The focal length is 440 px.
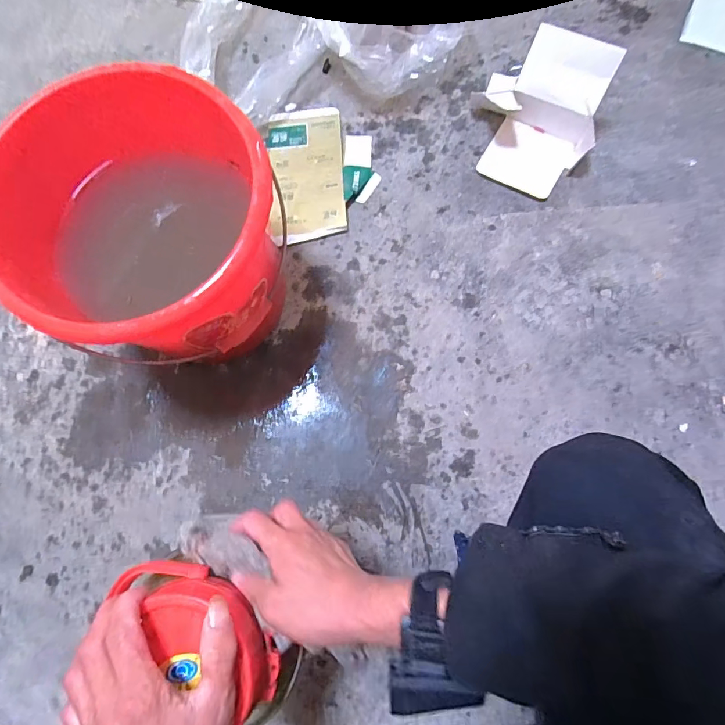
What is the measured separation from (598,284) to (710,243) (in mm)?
209

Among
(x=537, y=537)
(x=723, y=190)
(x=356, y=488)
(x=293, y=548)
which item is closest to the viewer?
(x=537, y=537)

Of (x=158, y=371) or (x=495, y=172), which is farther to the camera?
(x=495, y=172)

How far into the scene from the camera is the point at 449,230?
28.73 inches

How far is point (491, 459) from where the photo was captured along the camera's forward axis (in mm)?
652

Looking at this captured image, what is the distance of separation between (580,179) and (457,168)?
0.679ft

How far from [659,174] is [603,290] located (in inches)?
9.40

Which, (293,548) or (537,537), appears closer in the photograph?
(537,537)

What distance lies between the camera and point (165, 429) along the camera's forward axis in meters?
0.668

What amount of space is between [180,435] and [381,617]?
18.15 inches

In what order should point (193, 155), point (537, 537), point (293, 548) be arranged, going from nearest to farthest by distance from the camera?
point (537, 537) → point (293, 548) → point (193, 155)

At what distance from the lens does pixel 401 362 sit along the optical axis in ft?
2.234

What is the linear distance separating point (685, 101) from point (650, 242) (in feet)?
0.927

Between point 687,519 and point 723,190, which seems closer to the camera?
point 687,519

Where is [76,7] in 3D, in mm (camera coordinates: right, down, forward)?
(-579, -721, 890)

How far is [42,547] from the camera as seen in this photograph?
2.076 feet

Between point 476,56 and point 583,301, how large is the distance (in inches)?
20.28

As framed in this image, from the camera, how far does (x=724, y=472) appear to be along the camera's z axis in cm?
63.3

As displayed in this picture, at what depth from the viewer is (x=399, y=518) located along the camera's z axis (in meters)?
0.631

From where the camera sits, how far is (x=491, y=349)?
68.2cm

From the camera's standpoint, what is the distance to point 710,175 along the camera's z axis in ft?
2.415

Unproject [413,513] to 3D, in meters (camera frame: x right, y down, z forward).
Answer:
(0.074, 0.219, 0.634)

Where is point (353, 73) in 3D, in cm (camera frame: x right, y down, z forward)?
(-1.5, -49.5, 75.1)
